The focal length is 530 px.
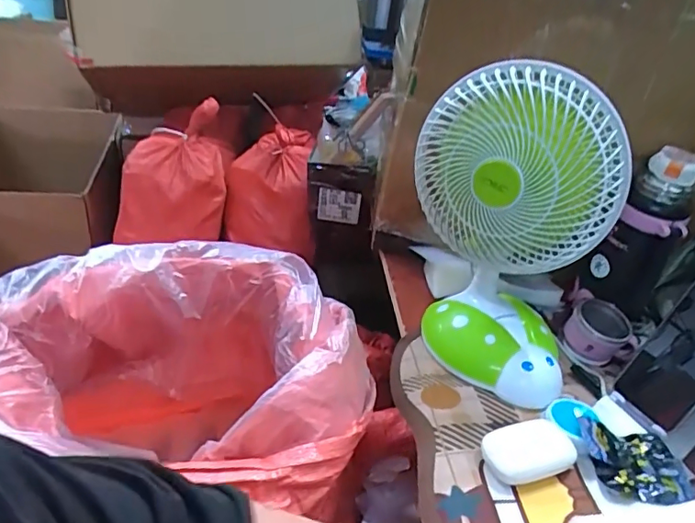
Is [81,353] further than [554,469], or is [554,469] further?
[81,353]

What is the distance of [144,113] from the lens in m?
1.312

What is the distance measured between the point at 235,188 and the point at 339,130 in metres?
0.262

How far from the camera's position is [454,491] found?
50.9cm

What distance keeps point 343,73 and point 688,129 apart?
0.670 m

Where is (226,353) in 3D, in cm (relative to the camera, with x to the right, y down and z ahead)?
(-15.1, 11.4, 66.1)

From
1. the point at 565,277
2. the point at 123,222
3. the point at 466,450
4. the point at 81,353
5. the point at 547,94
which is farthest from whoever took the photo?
the point at 123,222

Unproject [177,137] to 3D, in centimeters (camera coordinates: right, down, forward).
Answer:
(-30.3, -22.1, 94.7)

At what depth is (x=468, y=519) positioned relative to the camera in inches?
18.89

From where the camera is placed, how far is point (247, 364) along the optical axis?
66.6 centimetres

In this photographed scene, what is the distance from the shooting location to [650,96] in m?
0.614

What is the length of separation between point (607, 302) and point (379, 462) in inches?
14.16

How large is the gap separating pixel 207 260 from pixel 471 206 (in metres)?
0.293

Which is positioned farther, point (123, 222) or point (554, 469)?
point (123, 222)

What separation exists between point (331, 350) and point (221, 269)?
0.151 metres

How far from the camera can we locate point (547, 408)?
0.591 meters

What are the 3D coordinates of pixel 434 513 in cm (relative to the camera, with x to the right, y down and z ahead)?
(7.9, 22.9, 48.5)

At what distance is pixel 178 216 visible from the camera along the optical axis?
3.216 feet

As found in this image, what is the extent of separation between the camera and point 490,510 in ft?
1.615

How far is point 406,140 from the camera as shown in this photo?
797 millimetres

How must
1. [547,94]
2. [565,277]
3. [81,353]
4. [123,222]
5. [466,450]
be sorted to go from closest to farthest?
[547,94] < [466,450] < [81,353] < [565,277] < [123,222]

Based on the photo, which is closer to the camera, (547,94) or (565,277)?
(547,94)

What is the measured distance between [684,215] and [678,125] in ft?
0.362
